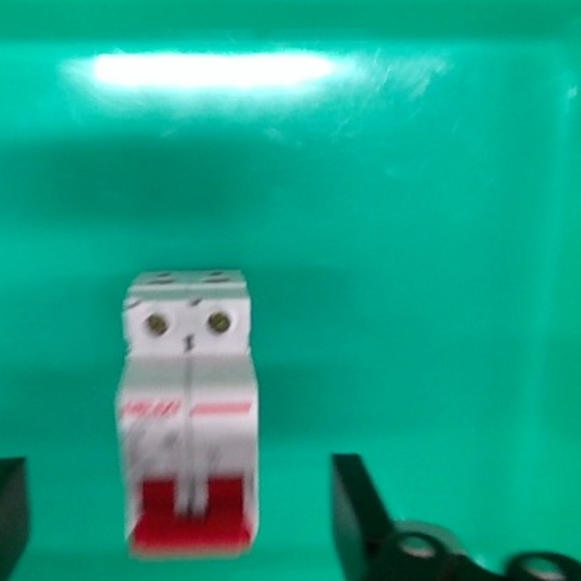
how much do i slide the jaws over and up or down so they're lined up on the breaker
Move 0.003 m right and 0.016 m up.

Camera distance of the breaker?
The depth is 0.162 m.

